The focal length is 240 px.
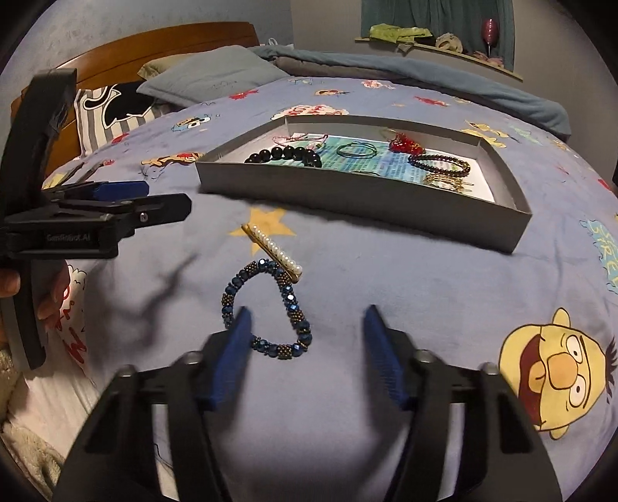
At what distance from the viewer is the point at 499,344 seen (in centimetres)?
8.9

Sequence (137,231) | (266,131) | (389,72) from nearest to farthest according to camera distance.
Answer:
(137,231) → (266,131) → (389,72)

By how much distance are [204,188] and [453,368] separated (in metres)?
0.25

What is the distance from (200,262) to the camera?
16.8 cm

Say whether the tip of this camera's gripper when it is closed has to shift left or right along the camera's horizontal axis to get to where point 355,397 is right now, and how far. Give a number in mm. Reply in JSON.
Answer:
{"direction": "right", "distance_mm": 23}

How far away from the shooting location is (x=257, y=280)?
15.3 cm

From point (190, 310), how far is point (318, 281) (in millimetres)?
88

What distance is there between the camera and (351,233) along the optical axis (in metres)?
0.16

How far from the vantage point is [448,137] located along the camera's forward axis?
0.24 m

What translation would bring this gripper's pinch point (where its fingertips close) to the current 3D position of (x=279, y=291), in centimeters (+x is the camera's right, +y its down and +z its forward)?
(-1.7, -1.3, 1.6)

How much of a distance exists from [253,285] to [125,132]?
93.5 cm

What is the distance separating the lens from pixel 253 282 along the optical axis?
15.3cm

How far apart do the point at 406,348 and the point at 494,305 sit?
0.07 metres

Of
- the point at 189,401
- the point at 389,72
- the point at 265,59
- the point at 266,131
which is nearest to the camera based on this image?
the point at 189,401

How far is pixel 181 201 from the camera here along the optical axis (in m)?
0.14

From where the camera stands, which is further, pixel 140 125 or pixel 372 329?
pixel 140 125

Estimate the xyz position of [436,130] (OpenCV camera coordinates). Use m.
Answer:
(0.170, -0.160, 0.245)

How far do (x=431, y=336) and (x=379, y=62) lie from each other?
126.8 centimetres

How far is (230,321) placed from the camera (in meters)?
0.14

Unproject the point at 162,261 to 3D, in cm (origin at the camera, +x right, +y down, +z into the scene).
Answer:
(-12.0, 0.7, 17.4)

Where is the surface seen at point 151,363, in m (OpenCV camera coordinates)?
(-0.099, 0.071, 0.117)

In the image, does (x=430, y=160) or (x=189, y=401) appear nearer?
(x=189, y=401)

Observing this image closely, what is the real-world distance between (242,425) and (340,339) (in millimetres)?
69

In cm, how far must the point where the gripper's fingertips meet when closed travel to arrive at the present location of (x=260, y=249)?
6.5

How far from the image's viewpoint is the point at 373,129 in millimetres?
283

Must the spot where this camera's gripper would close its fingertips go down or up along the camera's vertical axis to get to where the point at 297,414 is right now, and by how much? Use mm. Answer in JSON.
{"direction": "down", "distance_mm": 41}

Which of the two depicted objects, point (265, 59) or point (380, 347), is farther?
point (265, 59)
